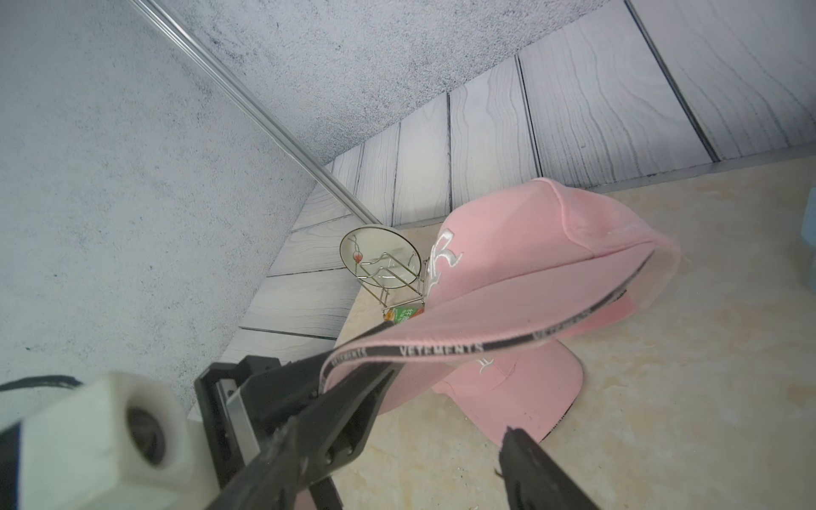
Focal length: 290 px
How far to go forward till I'm level with the brim at pixel 528,402, in inches? No need to be exact.
8
Should you shift left or right to be lined up with the brim at pixel 528,402?
right
